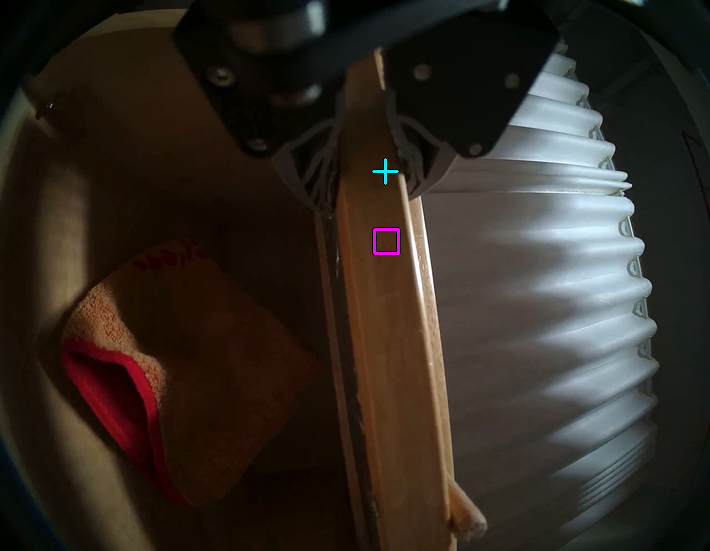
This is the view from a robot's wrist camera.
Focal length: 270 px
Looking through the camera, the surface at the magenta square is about 9.7 cm away.
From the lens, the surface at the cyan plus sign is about 9.9 cm away.
